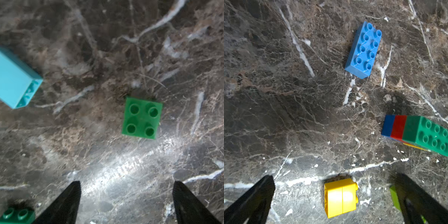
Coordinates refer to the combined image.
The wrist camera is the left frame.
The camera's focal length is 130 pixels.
Estimate the real-world distance between the light blue brick at [6, 76] and the green four-stud brick at [142, 118]. (in mm)
=> 117 mm.
Range to the light blue brick at [6, 76]? (in mm)
=> 103 mm.
Judging by the image, how wide do you think the green four-stud brick at [142, 118] is? (in mm)
=> 31 mm.
